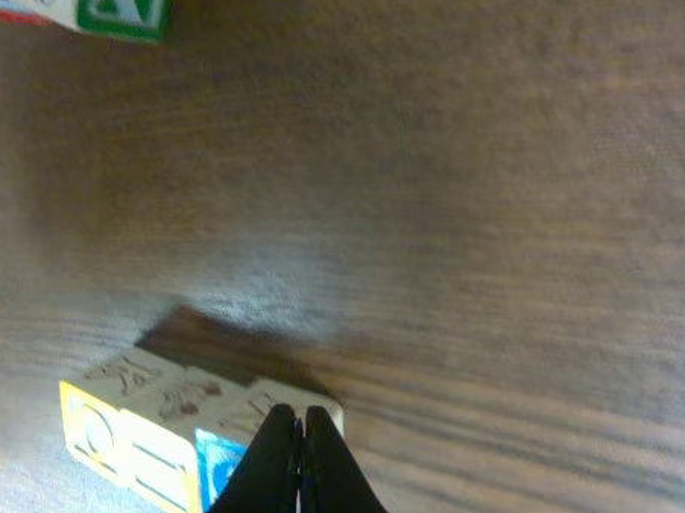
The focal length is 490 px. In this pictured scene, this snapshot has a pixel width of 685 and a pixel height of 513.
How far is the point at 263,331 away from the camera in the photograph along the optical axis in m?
0.150

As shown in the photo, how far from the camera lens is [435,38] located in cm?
10.7

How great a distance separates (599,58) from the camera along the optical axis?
0.096 metres

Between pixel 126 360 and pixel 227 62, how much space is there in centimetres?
10.8

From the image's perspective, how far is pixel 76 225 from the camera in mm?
178

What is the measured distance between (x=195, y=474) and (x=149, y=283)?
0.068 m

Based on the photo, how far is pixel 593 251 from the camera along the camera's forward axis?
0.105 m

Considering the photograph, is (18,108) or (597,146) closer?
(597,146)

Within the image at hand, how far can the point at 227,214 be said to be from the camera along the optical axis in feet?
0.475

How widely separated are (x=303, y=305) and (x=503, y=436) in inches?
2.39

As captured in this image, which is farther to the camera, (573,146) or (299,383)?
(299,383)

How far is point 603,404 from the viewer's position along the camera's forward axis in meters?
0.112

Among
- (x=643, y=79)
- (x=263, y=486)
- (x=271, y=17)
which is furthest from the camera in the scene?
(x=271, y=17)

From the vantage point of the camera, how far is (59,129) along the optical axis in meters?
0.170

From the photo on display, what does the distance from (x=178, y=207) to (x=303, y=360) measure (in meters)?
0.062

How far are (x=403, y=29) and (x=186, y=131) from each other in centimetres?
7.0

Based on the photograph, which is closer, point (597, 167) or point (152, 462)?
point (597, 167)

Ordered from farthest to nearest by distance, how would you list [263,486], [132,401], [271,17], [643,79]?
[132,401] > [271,17] > [643,79] > [263,486]

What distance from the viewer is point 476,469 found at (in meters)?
0.130

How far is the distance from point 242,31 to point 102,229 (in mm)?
91

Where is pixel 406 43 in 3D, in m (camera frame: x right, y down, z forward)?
(0.014, -0.047, 0.110)

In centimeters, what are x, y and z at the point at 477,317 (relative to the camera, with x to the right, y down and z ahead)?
(3.1, 1.4, 11.9)

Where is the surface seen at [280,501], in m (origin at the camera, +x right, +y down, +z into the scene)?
(-0.008, 0.030, 0.061)
